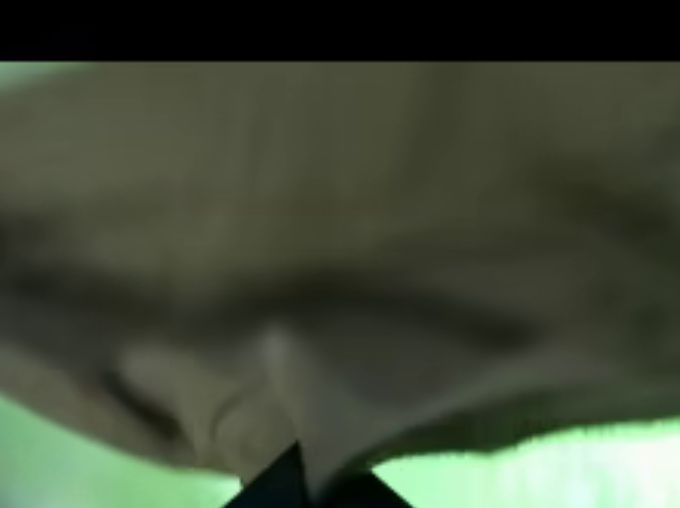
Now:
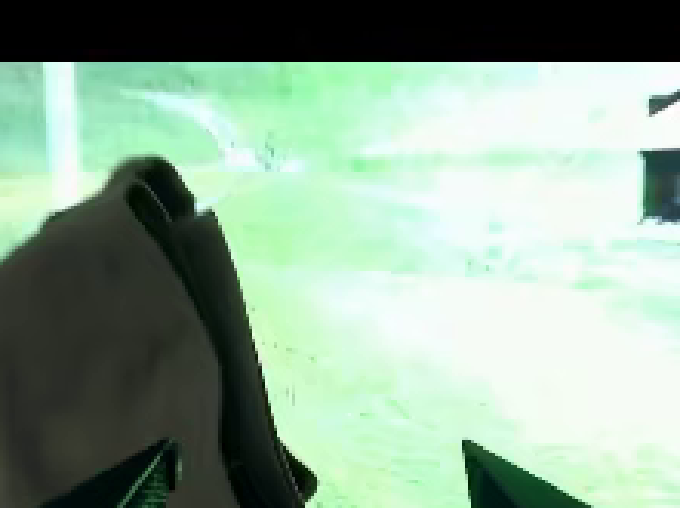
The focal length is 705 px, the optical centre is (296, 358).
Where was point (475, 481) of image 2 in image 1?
on the gripper
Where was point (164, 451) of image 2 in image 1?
on the gripper
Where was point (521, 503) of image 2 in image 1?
on the gripper
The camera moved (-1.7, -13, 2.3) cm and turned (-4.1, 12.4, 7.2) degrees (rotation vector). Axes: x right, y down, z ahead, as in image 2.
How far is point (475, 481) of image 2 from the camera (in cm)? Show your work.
Same point in image 1: it moves with the camera, so can't triangulate
Depth by eye ≈ 15.6 cm
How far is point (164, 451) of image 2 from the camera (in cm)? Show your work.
Same point in image 1: it moves with the camera, so can't triangulate
Depth by eye ≈ 15.8 cm
